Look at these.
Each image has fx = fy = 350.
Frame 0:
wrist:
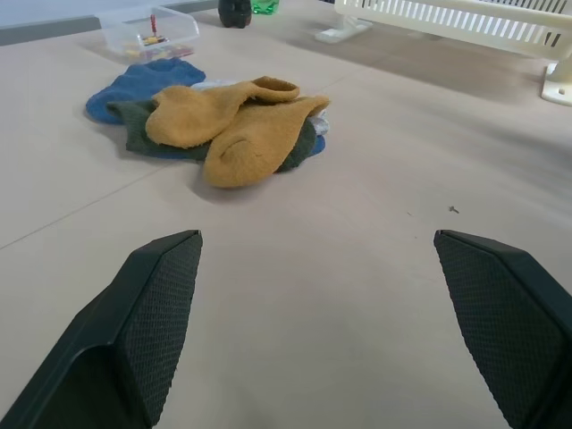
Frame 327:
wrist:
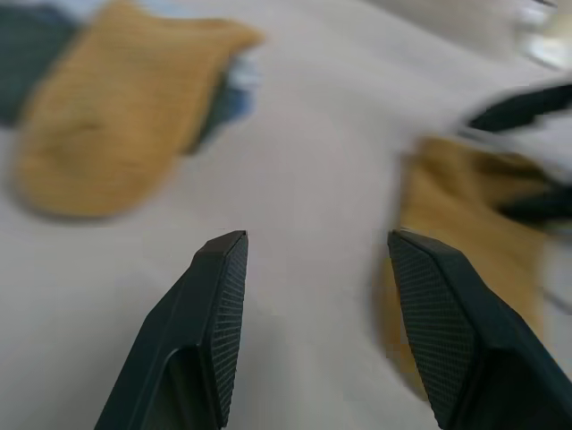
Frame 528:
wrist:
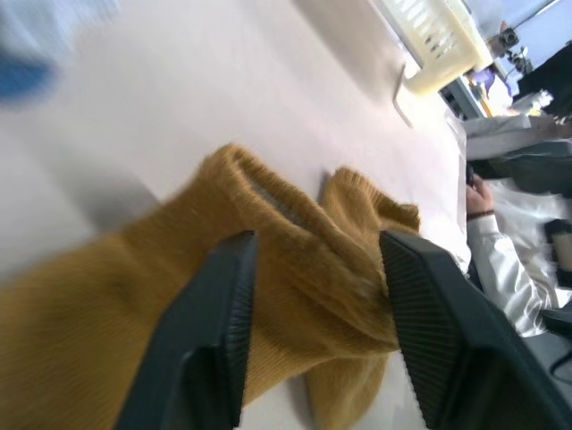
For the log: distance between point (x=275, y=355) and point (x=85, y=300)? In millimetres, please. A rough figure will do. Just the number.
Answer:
62
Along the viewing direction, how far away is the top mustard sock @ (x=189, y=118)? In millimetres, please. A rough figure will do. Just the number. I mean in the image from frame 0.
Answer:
300
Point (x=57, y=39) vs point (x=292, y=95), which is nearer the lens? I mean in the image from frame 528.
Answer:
point (x=57, y=39)
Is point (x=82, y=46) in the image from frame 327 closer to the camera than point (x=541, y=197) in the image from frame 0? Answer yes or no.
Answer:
Yes.
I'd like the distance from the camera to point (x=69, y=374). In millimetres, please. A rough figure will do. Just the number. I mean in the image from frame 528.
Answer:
93
